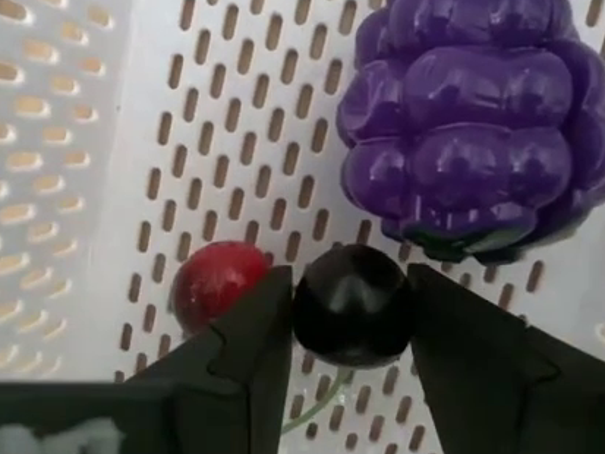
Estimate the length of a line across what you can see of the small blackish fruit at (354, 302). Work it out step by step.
Actual size ≈ 2.5 cm
Edges: (351, 366), (357, 245)
Size in pixels = sqrt((357 - 351)^2 + (366 - 245)^2) = 121 px
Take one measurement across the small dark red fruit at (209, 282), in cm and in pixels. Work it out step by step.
Actual size ≈ 2.3 cm
Edges: (175, 313), (251, 245)
Size in pixels = sqrt((251 - 175)^2 + (313 - 245)^2) = 102 px
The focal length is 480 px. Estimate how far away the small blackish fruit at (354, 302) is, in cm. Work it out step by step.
Depth = focal length * actual size / size in pixels = 480 * 2.5 / 121 = 9.9 cm
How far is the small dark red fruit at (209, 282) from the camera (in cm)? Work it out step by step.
Depth = focal length * actual size / size in pixels = 480 * 2.3 / 102 = 10.8 cm
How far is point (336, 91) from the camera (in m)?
0.12
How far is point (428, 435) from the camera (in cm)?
12.9
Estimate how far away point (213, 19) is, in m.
0.12
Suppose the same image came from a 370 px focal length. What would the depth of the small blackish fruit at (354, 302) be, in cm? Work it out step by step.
Depth = focal length * actual size / size in pixels = 370 * 2.5 / 121 = 7.6 cm
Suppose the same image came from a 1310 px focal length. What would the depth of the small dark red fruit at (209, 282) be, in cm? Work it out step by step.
Depth = focal length * actual size / size in pixels = 1310 * 2.3 / 102 = 29.5 cm
